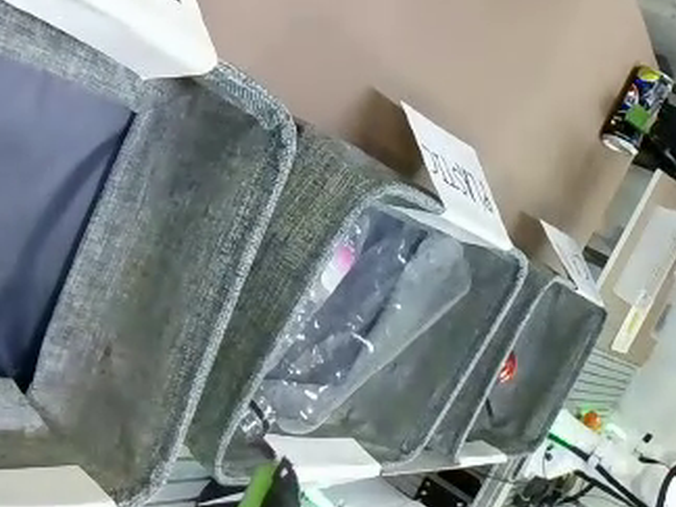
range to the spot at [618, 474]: 184 centimeters
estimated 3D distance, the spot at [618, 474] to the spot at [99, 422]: 175 centimeters
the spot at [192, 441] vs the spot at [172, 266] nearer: the spot at [172, 266]
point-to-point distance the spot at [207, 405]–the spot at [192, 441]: 3 centimeters
